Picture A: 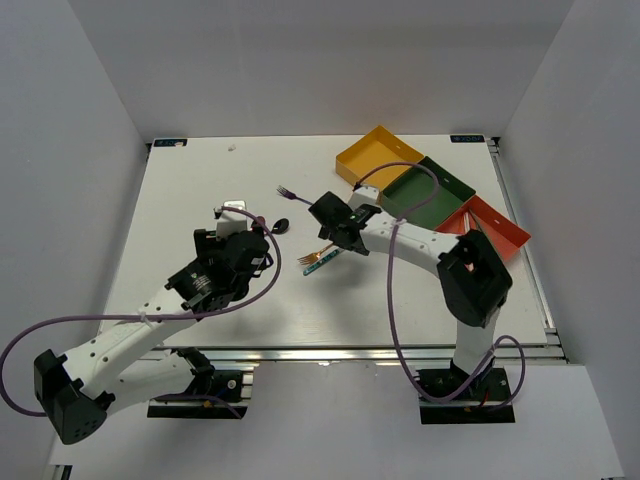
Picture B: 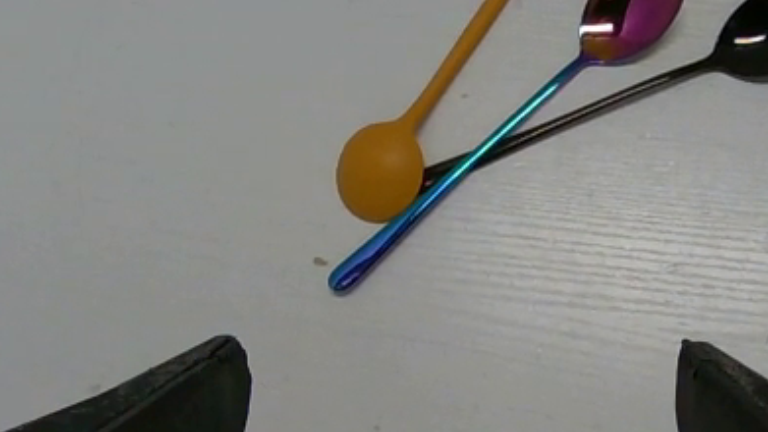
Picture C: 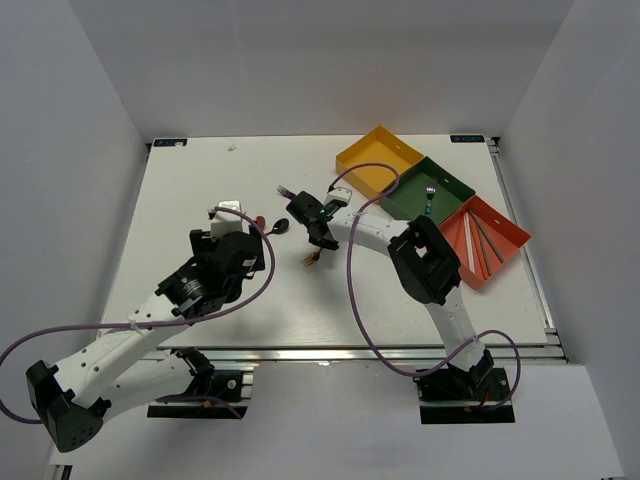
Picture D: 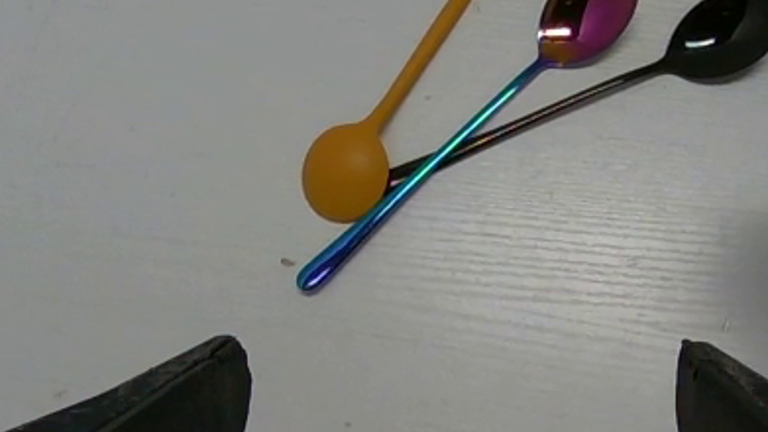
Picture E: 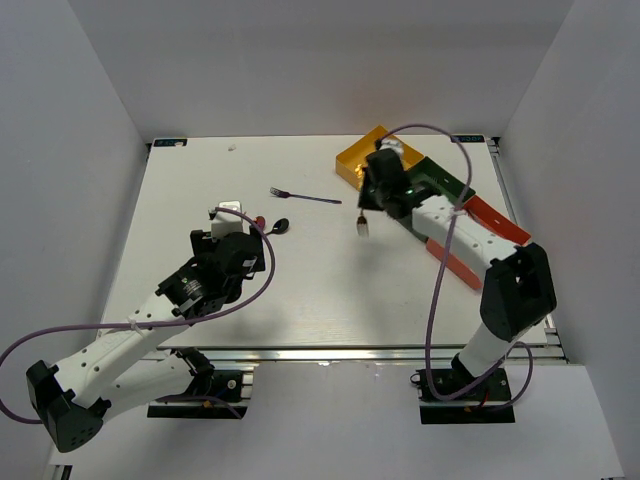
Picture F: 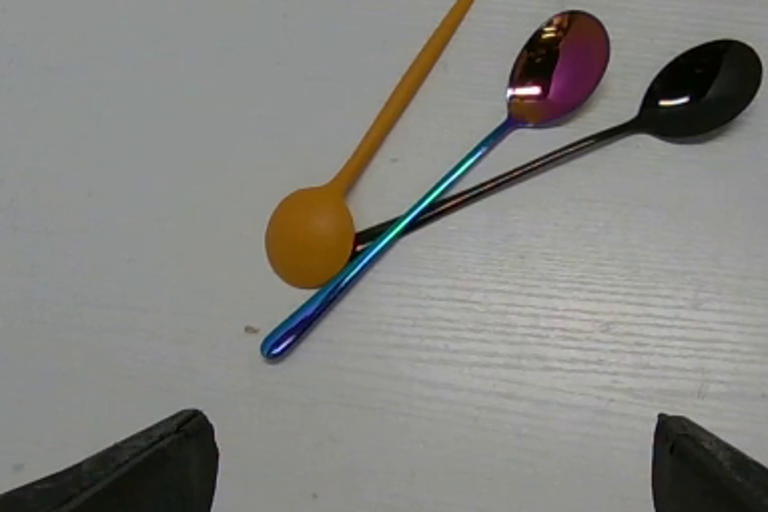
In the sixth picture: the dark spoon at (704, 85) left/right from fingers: right 11.0 centimeters
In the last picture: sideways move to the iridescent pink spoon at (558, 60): right 4.7 centimeters
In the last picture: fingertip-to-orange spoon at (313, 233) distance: 21.6 centimeters
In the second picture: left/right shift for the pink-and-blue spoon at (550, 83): right 3.3 centimeters
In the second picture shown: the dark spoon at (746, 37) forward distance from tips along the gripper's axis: 20.4 centimeters
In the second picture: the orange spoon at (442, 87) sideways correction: left 1.6 centimeters
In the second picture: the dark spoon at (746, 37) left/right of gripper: right
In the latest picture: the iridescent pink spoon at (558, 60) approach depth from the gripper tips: 23.1 centimeters
